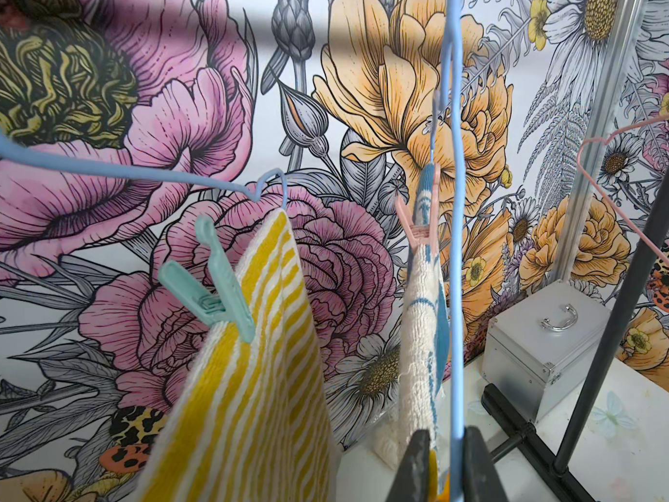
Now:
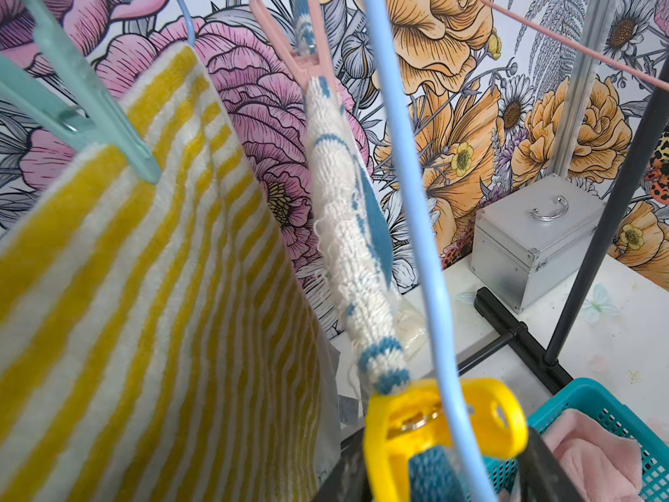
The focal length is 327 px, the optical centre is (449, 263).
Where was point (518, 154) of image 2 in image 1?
[525, 262]
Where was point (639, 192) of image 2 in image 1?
[642, 299]
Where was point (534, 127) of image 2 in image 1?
[540, 237]
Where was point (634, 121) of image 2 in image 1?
[632, 235]
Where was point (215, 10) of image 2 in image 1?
[278, 175]
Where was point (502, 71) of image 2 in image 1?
[512, 196]
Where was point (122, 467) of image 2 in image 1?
out of view
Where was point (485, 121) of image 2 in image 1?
[496, 237]
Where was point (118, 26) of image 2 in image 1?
[195, 195]
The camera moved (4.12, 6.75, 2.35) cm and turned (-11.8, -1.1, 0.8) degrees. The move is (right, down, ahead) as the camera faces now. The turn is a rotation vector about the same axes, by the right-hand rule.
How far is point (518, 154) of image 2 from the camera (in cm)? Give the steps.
Same point in image 1: (525, 262)
Lens distortion: small, but non-square pixels can throw off triangulation
Estimated depth ≈ 76.3 cm
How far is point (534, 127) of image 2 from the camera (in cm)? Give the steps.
Same point in image 1: (540, 237)
Lens distortion: small, but non-square pixels can throw off triangulation
Estimated depth ≈ 75.0 cm
